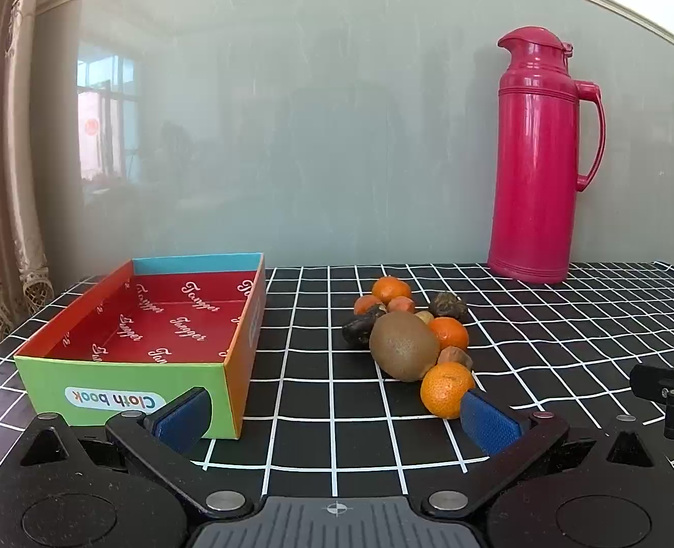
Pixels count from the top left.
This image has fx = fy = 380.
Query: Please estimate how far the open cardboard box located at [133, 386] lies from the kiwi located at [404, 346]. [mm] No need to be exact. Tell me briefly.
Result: The distance is about 191 millimetres.
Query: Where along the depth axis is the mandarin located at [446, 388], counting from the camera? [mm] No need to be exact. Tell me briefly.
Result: Maybe 232 millimetres.
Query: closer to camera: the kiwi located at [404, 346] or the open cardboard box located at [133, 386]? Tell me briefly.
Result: The open cardboard box is in front.
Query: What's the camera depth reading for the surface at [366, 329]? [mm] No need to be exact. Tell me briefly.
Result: The depth is 325 millimetres.
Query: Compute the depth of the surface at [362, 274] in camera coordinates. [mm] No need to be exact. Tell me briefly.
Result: Close to 541 millimetres.
